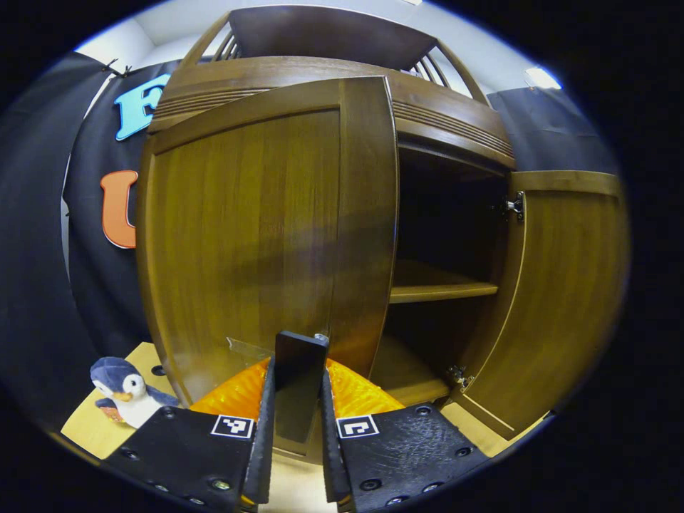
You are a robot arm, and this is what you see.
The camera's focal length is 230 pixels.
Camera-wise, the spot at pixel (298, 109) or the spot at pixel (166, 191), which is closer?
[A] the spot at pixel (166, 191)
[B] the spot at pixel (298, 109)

B

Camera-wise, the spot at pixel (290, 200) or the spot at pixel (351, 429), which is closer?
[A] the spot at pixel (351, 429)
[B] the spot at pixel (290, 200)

A

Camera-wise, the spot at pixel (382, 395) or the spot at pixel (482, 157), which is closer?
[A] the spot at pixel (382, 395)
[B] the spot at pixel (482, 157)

A

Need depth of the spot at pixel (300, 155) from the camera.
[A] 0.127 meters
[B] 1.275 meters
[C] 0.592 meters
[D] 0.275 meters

A

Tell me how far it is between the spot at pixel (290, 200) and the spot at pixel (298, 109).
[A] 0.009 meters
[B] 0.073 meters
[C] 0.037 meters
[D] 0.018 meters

B

